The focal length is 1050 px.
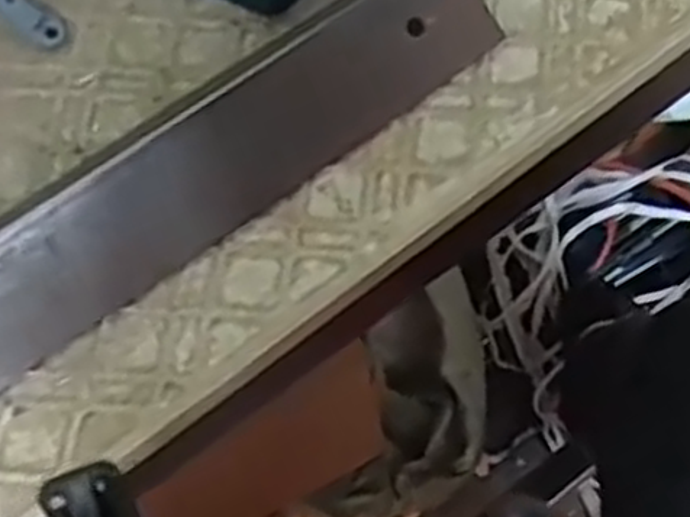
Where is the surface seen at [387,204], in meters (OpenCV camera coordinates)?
(0.013, -0.016, 0.316)

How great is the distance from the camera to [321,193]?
0.323 metres

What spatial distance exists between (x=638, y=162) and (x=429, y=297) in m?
0.366

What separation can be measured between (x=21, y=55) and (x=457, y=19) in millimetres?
141

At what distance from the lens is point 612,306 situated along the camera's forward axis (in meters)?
0.942

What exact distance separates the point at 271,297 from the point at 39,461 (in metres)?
0.074

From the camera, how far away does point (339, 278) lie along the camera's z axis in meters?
0.309

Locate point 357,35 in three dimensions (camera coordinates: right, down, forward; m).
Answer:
(0.004, -0.066, 0.316)

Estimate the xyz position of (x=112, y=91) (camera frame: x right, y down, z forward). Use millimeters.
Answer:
(-71, -52, 351)

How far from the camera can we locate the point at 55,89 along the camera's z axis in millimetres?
354

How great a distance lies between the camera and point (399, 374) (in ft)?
3.399

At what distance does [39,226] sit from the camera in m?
0.304

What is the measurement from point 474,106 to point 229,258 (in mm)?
88

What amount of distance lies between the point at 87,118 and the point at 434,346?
0.690 metres

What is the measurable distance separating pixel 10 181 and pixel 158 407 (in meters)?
0.090

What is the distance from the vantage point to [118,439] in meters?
0.298

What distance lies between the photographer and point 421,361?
101.4cm

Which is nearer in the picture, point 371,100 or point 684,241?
point 371,100

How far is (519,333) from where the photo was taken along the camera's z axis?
3.437ft
